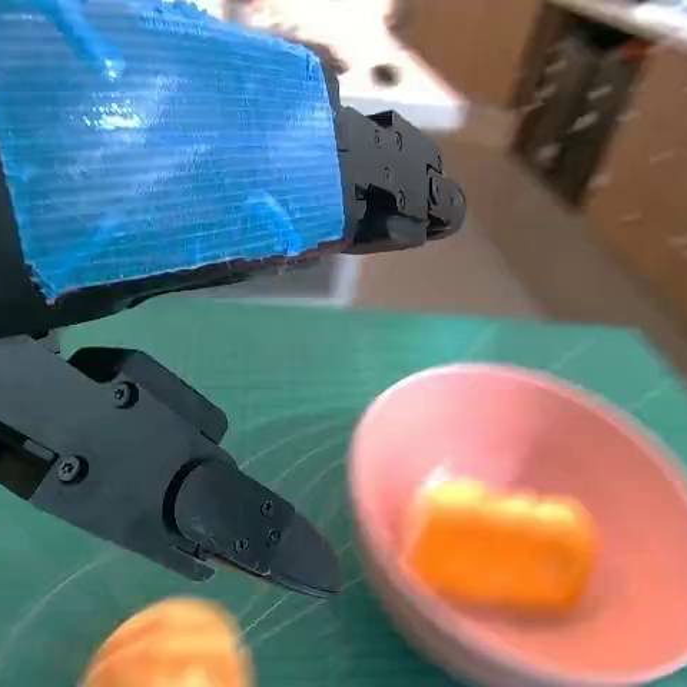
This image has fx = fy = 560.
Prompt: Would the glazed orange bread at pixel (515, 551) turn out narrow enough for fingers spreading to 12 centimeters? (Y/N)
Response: Y

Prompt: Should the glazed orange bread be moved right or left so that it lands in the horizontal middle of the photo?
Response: Left

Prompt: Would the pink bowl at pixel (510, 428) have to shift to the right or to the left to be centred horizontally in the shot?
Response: Left

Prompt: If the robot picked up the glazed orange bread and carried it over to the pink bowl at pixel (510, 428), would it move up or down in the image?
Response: Up

